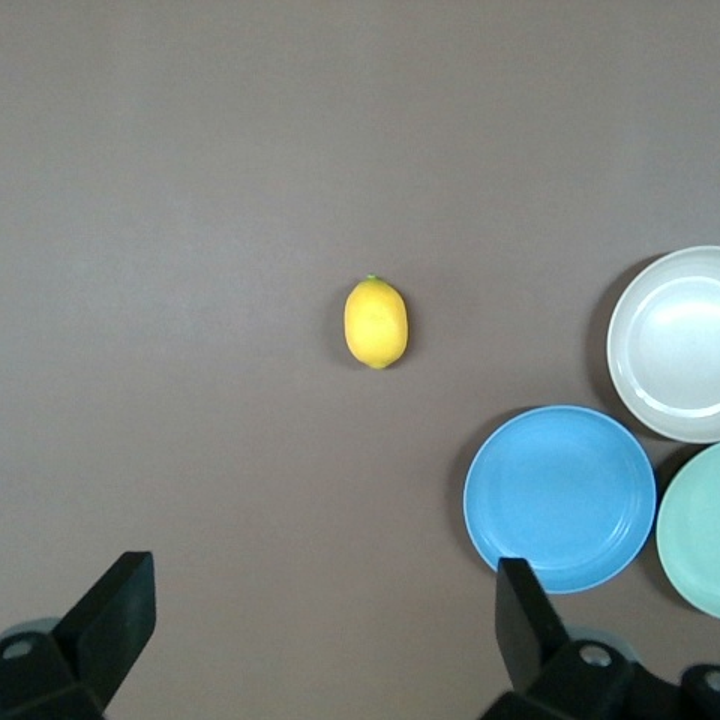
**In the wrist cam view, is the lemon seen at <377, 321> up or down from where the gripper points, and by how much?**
Up by 7.0 centimeters

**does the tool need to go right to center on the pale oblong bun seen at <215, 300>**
Can't see any pale oblong bun

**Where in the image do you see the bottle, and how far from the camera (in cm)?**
Not found

